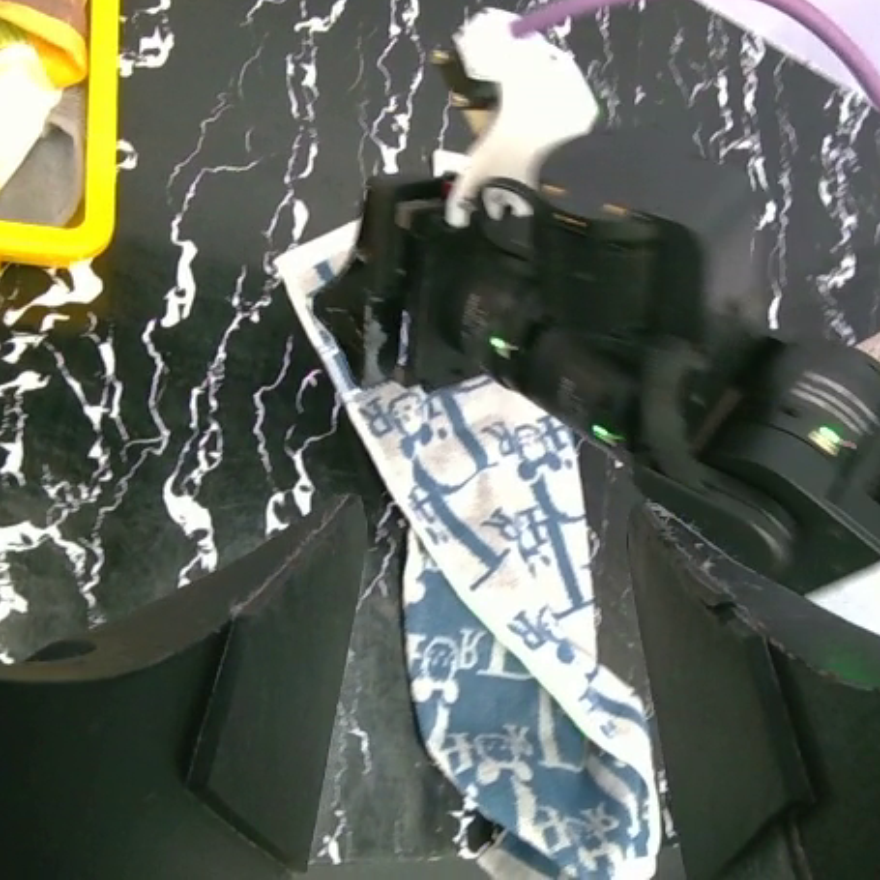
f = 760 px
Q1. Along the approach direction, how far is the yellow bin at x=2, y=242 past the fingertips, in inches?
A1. In the gripper's forward direction, the gap from the tips to the yellow bin at x=2, y=242 measures 7.5 in.

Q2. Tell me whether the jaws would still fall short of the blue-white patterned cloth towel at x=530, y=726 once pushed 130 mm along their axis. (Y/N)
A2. N.

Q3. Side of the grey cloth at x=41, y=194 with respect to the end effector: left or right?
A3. To reach the grey cloth at x=41, y=194, the hand has to go left.

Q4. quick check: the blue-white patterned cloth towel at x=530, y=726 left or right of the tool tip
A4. The blue-white patterned cloth towel at x=530, y=726 is positioned to the gripper's right.

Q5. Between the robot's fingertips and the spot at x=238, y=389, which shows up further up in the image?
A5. In the image, the spot at x=238, y=389 appears further up.

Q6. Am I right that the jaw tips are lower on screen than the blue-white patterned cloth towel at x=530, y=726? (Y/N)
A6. N.

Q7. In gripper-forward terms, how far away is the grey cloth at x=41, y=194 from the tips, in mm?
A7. Along the tool axis, the grey cloth at x=41, y=194 sits beyond the tool tip by 254 mm.

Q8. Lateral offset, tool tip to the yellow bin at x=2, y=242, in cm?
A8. Laterally, the yellow bin at x=2, y=242 lies away from the gripper tips by 22.2 cm left.

